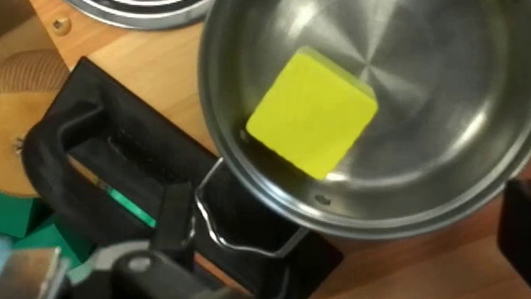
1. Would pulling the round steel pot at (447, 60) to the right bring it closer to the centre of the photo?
No.
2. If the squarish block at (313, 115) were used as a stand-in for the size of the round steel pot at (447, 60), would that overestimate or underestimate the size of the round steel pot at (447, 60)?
Underestimate.
